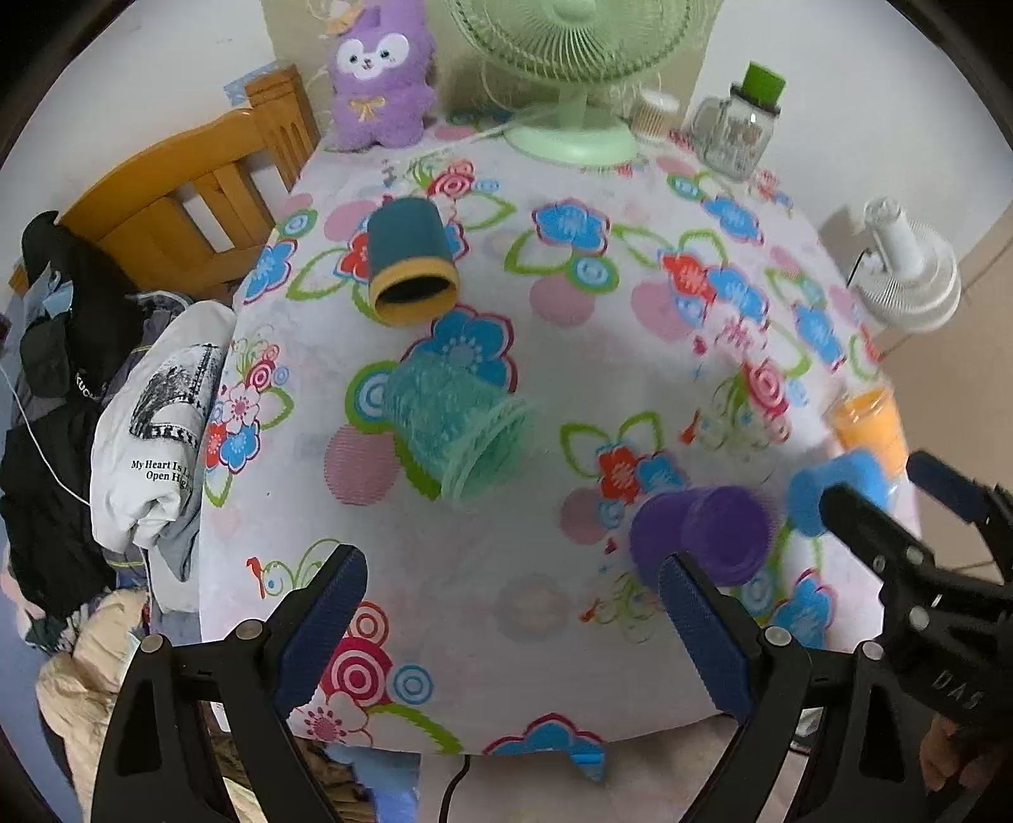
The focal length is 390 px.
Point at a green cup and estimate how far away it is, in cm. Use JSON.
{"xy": [456, 431], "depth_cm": 19.5}
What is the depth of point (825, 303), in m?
0.327
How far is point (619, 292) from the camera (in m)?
0.306
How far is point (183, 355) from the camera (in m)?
0.398
